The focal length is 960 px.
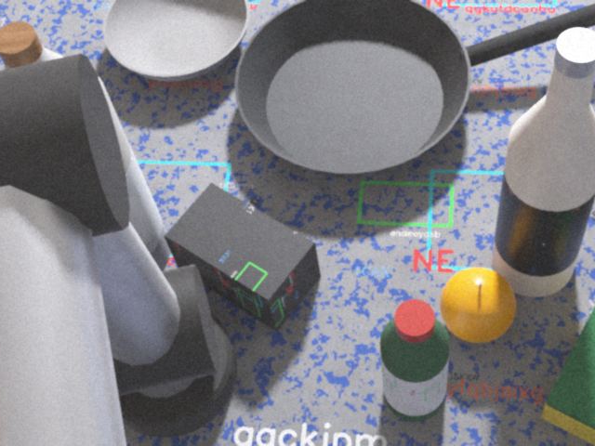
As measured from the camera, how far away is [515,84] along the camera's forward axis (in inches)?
39.58

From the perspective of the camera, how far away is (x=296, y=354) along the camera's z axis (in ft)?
2.867

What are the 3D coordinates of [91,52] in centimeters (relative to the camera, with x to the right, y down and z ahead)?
(-23.1, -19.2, 108.9)

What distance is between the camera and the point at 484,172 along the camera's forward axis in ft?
3.127

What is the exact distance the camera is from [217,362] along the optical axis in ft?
2.623

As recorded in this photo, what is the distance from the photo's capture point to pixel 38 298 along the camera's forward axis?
431mm

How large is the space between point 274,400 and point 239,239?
146mm

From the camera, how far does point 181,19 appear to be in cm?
109.5

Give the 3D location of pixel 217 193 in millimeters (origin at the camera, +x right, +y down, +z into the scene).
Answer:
(-74, -27, 894)

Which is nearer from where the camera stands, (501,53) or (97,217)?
(97,217)

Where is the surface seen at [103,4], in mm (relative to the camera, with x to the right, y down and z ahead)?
(-225, -254, 1126)

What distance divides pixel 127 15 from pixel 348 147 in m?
0.305

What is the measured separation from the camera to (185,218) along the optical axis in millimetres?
883

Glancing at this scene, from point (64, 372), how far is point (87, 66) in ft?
0.524

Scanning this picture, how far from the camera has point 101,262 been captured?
56.2cm

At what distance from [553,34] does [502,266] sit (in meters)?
0.260

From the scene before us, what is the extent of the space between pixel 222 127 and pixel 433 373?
1.288 feet

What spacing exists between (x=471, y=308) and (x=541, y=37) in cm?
31.6

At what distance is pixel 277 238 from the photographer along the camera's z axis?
2.830 feet
